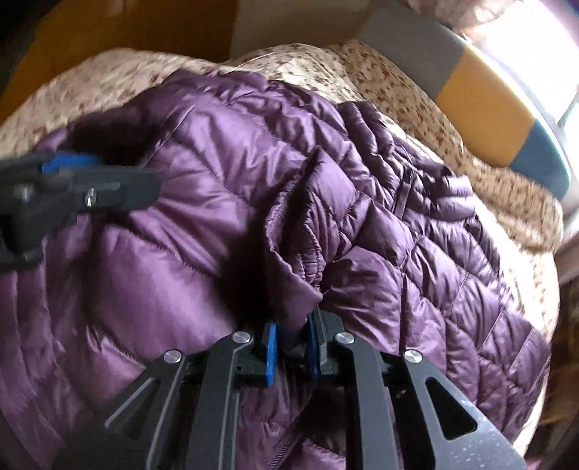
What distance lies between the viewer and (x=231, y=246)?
9.7cm

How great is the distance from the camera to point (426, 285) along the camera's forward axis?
125 millimetres

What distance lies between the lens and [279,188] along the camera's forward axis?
117 millimetres

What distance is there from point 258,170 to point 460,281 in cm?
16.8

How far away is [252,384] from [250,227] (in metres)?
0.067

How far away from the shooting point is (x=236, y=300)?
0.313ft

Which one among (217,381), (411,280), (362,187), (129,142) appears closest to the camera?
(217,381)

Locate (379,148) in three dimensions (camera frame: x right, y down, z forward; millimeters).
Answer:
(79, -81, 172)

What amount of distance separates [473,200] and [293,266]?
21.4 cm

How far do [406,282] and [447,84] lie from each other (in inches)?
31.58

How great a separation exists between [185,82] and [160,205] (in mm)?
115

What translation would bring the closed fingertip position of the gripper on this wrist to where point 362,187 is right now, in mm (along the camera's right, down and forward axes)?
(50, -75, 19)

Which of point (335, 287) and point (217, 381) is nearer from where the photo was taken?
point (217, 381)

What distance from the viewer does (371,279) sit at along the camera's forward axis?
102 mm

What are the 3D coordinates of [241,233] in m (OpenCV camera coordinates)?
(-0.022, -0.004, 0.099)

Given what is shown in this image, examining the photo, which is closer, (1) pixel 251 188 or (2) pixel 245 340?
(2) pixel 245 340

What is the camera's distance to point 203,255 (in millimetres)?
91

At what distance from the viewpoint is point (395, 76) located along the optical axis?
1.723 feet

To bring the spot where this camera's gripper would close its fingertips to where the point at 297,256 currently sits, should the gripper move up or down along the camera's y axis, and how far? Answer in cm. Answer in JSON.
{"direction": "up", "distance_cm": 3.0}

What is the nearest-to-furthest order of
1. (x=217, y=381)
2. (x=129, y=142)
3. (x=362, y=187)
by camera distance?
(x=217, y=381), (x=129, y=142), (x=362, y=187)

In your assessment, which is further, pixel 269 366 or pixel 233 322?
pixel 233 322

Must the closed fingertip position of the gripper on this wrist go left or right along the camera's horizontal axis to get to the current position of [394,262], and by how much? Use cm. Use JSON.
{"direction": "right", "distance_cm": 5.8}

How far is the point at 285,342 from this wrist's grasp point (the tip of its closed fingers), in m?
0.041

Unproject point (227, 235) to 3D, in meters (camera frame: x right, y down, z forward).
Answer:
(-0.028, -0.003, 0.096)

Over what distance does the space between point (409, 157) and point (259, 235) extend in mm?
181

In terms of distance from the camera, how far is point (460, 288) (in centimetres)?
13.2

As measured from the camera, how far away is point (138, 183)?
0.232 feet
